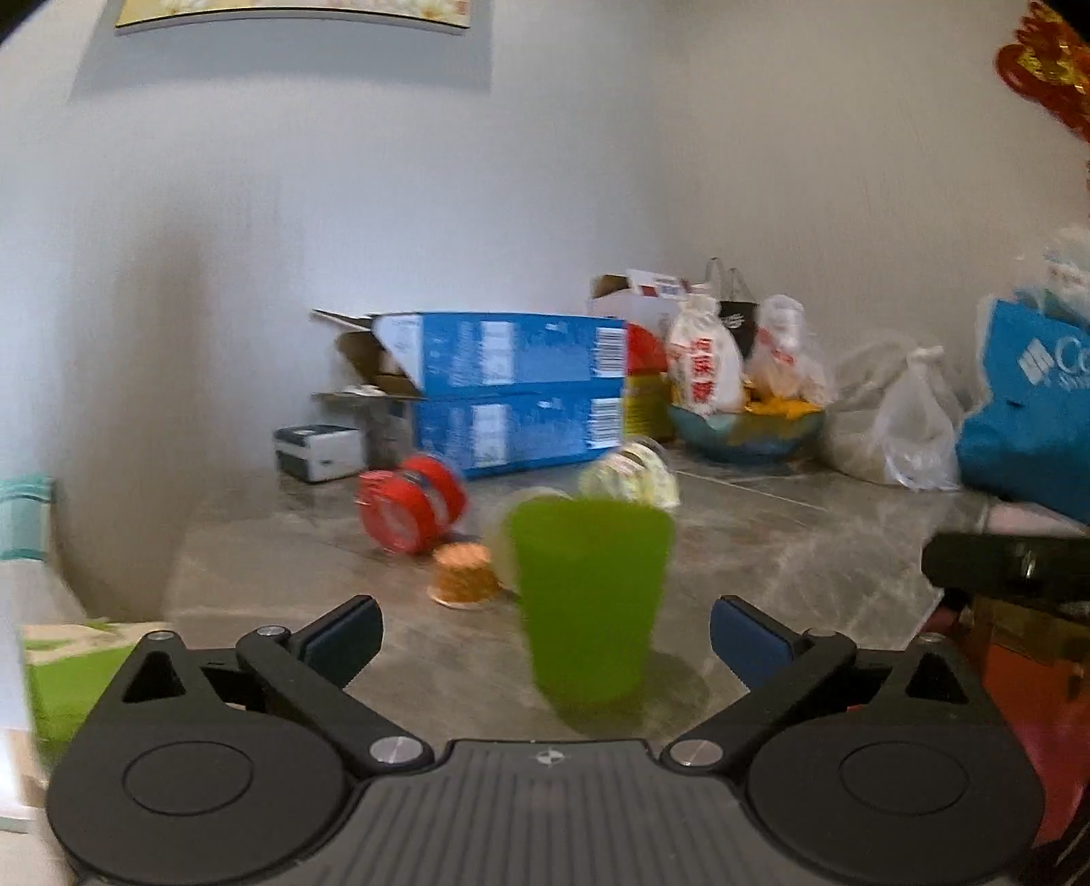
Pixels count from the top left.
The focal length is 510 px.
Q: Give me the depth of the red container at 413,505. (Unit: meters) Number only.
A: 0.38
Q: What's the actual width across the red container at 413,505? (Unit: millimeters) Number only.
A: 88
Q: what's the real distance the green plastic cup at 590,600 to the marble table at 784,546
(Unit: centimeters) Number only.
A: 26
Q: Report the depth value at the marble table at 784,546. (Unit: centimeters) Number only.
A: 39
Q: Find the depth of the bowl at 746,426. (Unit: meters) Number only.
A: 0.62
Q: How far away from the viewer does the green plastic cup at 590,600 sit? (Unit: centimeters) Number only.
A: 20
